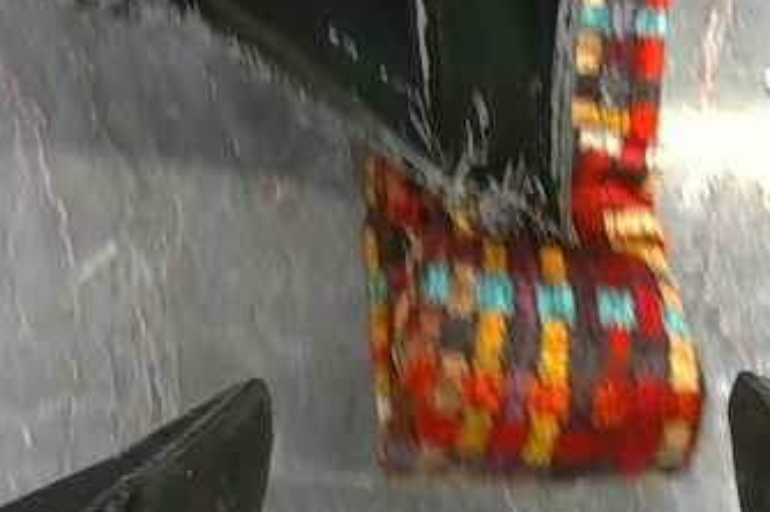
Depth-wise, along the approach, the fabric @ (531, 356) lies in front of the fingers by 1 cm.
